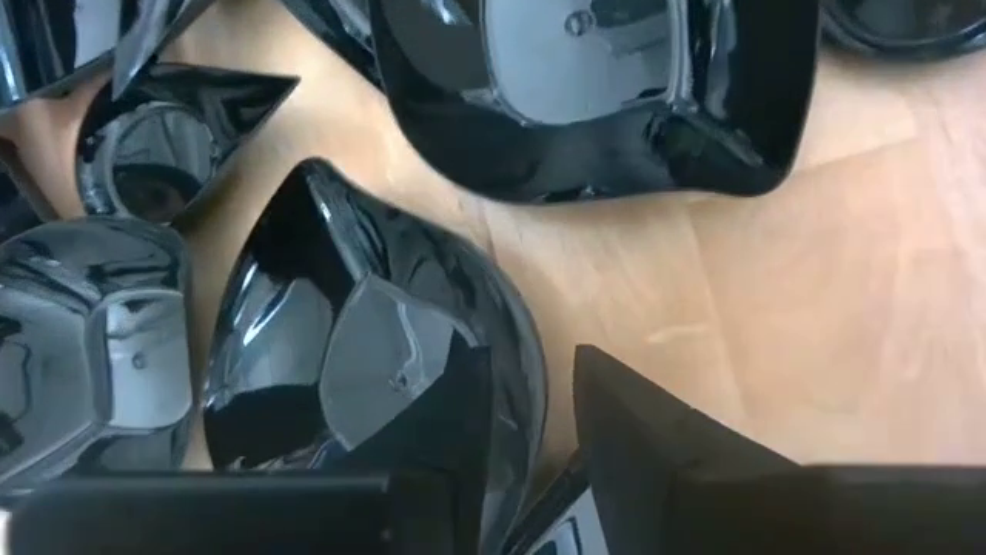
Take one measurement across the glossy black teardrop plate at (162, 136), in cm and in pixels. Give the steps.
True size ≈ 4.5 cm
Edges: (174, 219), (193, 66)
Apparent size = √((193 - 174)² + (219 - 66)²) = 154 px
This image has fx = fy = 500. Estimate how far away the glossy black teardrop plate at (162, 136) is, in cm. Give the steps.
Depth = focal length × true size / apparent size = 500 × 4.5 / 154 = 14.6 cm
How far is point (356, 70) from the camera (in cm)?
13.2
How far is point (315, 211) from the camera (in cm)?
11.5
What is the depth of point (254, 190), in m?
0.147
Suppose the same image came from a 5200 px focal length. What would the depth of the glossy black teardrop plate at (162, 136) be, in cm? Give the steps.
Depth = focal length × true size / apparent size = 5200 × 4.5 / 154 = 151.9 cm
